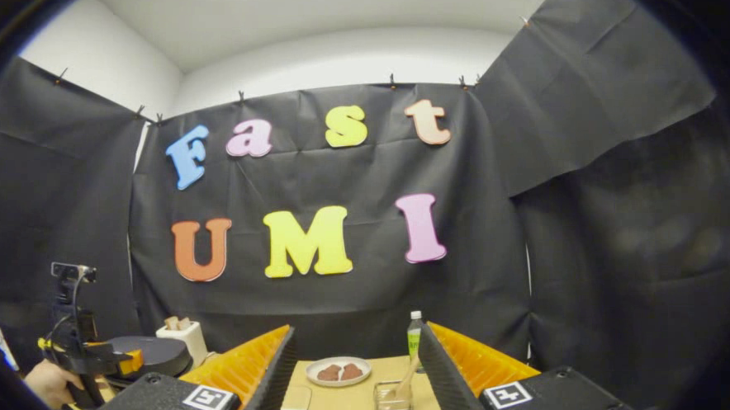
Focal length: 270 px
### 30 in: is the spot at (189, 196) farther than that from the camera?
yes

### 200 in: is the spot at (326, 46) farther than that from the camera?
no

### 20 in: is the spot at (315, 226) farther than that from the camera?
yes

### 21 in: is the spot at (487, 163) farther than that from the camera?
yes

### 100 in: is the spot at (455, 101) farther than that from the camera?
no

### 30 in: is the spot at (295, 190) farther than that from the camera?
yes

